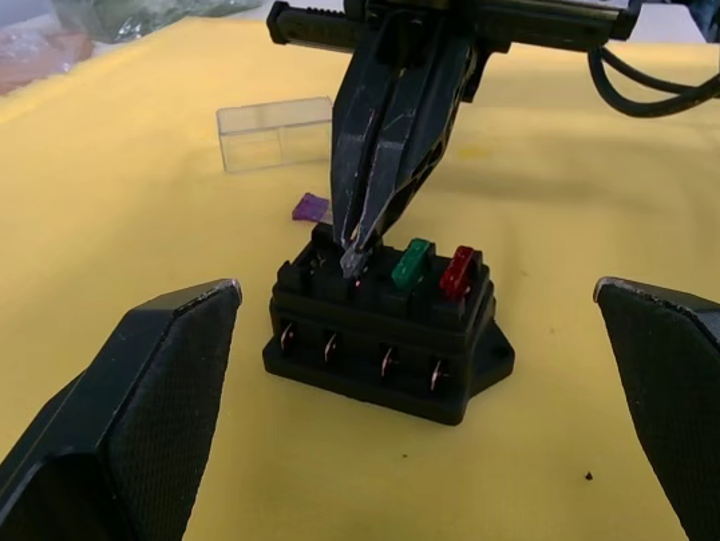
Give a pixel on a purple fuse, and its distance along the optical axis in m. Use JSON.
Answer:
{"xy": [309, 208], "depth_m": 0.267}

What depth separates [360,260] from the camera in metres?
0.167

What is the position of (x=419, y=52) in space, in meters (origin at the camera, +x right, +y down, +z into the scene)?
(0.018, -0.066, 0.161)

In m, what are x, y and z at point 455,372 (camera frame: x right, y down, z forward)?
(0.029, 0.031, 0.161)

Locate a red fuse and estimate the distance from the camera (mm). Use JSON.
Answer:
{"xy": [461, 272], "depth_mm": 162}

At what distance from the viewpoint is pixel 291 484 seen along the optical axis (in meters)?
0.151

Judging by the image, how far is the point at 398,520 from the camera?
0.458 feet

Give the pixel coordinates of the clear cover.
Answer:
(275, 134)

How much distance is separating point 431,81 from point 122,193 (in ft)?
0.678

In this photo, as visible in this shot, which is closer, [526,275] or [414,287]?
[414,287]

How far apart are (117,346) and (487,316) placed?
127mm

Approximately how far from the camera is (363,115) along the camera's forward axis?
15.6 centimetres

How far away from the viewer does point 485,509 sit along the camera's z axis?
0.140 metres

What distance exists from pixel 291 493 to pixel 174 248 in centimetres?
14.2

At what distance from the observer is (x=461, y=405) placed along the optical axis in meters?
0.160

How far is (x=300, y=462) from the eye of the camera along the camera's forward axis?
15.6 cm

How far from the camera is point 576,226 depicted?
242 mm

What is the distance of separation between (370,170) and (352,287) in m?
0.036

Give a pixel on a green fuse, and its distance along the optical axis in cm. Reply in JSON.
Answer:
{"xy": [411, 263], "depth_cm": 16.6}

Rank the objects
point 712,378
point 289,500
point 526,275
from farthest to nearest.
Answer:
point 526,275
point 289,500
point 712,378

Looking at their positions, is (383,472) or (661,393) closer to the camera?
(661,393)
